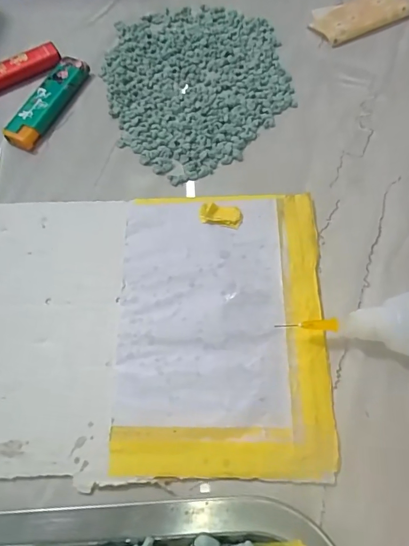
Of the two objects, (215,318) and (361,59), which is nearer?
(215,318)

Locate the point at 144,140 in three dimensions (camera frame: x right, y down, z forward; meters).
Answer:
(-0.040, -0.088, 0.273)

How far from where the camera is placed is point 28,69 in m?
0.300

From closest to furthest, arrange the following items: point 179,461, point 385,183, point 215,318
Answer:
point 179,461 → point 215,318 → point 385,183

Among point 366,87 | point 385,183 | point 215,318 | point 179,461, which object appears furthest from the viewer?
point 366,87

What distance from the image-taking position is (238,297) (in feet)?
0.740

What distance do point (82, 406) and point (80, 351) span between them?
0.028 metres

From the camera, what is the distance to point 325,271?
0.237 m

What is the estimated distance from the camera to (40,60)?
302 millimetres

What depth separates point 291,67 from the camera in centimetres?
29.9

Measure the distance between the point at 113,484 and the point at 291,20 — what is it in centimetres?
33.7

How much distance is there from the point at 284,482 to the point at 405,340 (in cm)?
8.8

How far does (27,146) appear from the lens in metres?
0.274

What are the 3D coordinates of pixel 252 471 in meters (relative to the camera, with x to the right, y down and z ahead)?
(0.022, 0.091, 0.194)

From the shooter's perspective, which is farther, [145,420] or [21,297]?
[21,297]

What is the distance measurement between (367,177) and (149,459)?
0.674 feet

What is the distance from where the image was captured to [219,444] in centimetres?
19.8

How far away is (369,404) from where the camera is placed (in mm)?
207

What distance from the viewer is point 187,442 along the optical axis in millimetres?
198

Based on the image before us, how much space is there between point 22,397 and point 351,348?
0.559 ft

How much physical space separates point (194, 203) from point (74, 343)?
106 mm

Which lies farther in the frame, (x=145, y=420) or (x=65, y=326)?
(x=65, y=326)

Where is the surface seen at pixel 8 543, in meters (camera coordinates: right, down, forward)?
(-0.082, 0.113, 0.172)
